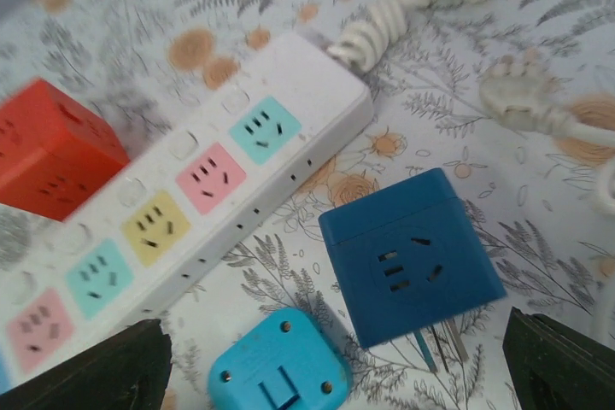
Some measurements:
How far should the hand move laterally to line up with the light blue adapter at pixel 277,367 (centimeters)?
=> left 3.4
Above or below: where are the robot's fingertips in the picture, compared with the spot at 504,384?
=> above
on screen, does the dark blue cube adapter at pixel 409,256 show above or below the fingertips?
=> above
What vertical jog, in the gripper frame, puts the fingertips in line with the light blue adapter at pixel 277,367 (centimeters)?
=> down 7.9
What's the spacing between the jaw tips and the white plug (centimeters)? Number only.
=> 16.4
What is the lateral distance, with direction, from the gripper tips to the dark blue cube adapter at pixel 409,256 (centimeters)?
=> right 2.5
